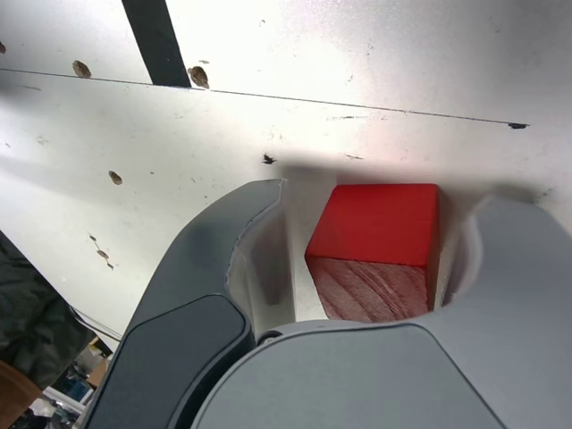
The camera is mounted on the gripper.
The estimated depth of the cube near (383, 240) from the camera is 0.111 metres.
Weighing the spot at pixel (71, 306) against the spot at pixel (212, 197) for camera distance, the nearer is the spot at pixel (212, 197).
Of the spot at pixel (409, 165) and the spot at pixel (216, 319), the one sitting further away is the spot at pixel (409, 165).
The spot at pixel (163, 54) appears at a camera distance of 0.136 metres.
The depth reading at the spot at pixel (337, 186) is 0.145 metres.
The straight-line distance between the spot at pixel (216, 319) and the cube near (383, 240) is 0.062 metres.
